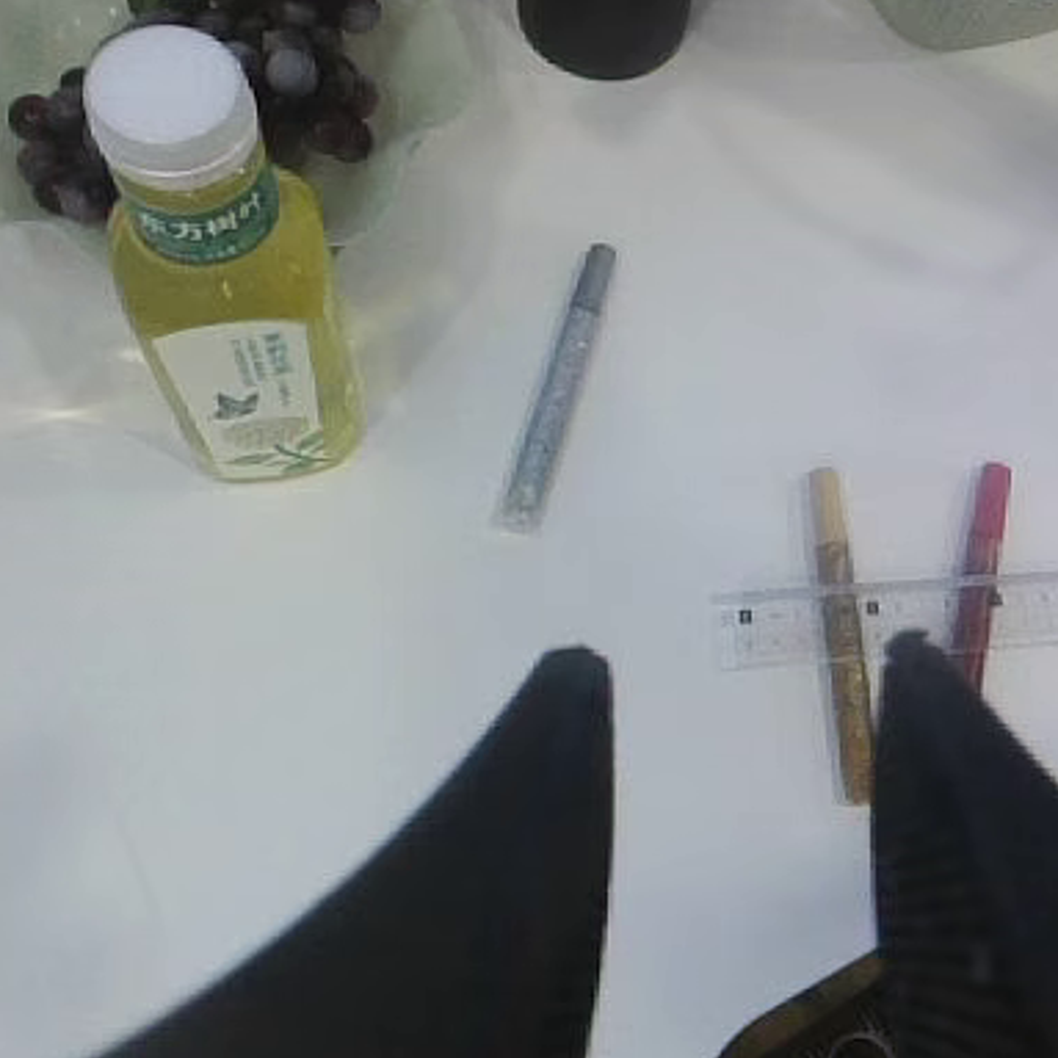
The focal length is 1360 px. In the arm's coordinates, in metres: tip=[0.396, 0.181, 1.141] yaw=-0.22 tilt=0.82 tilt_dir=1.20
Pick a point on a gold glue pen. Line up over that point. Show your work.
Gold glue pen: at (830, 542)
Going straight down, the gripper lands at: (549, 947)
Error right in the image ≈ 0.099 m
Error up in the image ≈ 0.146 m
Image right, in the arm's axes = (cos(yaw), sin(yaw)) = (cos(-0.22), sin(-0.22)) = (0.976, -0.218)
Image up, in the arm's axes = (-sin(yaw), cos(yaw)) = (0.218, 0.976)
Move = error right · image right + error up · image up = 0.099 · (0.976, -0.218) + 0.146 · (0.218, 0.976) = (0.128, 0.121) m
New position = tip + move = (0.396, 0.181) + (0.128, 0.121) = (0.524, 0.302) m
Length of the move = √(0.128² + 0.121²) = 0.176 m
Lined up already (within 0.02 m)? 0.176 ≥ 0.02, so no
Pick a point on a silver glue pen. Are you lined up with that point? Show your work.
Silver glue pen: at (559, 388)
Going straight down, the gripper lands at: (549, 947)
Error right in the image ≈ -0.010 m
Error up in the image ≈ 0.204 m
Image right, in the arm's axes = (cos(yaw), sin(yaw)) = (cos(-0.22), sin(-0.22)) = (0.976, -0.218)
Image up, in the arm's axes = (-sin(yaw), cos(yaw)) = (0.218, 0.976)
Move = error right · image right + error up · image up = -0.010 · (0.976, -0.218) + 0.204 · (0.218, 0.976) = (0.035, 0.201) m
New position = tip + move = (0.396, 0.181) + (0.035, 0.201) = (0.431, 0.382) m
Length of the move = √(0.035² + 0.201²) = 0.204 m
Lined up (within 0.02 m)? 0.204 ≥ 0.02, so no
